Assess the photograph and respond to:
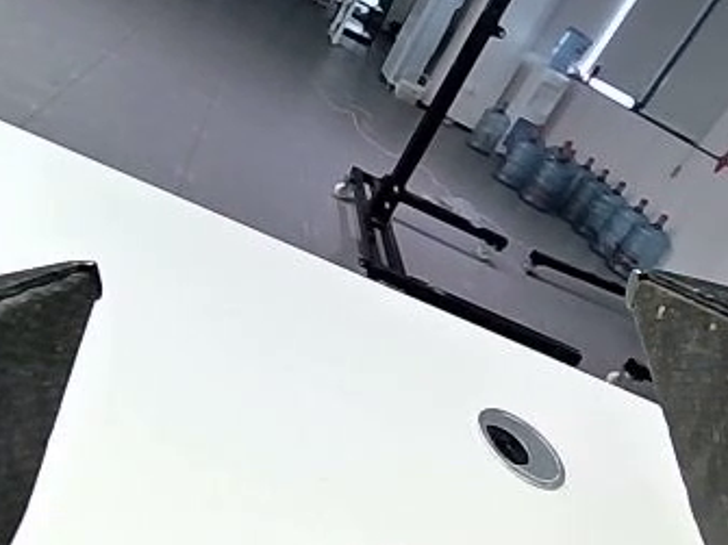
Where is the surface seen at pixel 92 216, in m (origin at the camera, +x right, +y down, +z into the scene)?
(-0.151, -0.032, 0.370)

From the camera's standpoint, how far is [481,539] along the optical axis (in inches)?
12.28

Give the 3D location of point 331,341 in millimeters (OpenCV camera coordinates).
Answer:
(-19, 40, 389)

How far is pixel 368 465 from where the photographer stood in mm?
315

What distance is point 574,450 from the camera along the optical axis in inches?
16.82

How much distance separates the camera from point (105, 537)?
0.730 feet

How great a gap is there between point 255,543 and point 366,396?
0.123 meters

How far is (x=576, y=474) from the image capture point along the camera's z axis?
0.404 m

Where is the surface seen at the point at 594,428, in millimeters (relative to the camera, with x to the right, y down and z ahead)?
(162, 109, 467)

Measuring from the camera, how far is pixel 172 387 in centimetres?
29.4

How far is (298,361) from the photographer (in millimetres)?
357

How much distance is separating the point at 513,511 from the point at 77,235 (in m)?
0.267

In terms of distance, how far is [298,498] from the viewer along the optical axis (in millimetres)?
277

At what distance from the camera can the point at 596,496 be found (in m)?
0.396

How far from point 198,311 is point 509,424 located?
201 millimetres
